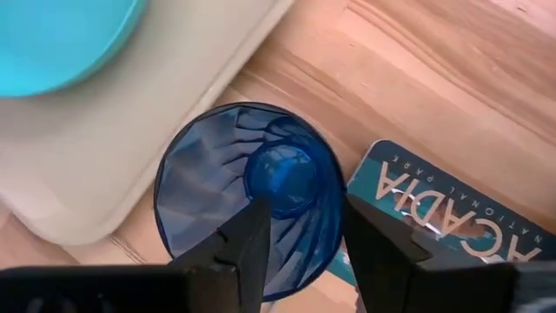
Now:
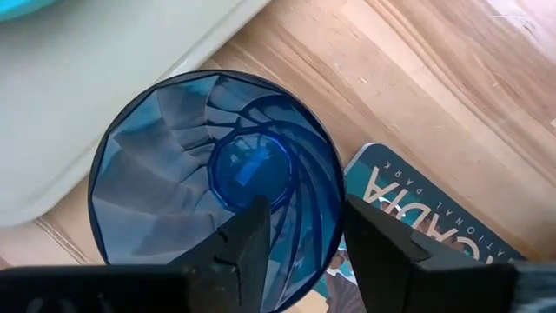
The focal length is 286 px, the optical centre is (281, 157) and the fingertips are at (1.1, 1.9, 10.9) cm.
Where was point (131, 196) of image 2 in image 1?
[185, 205]
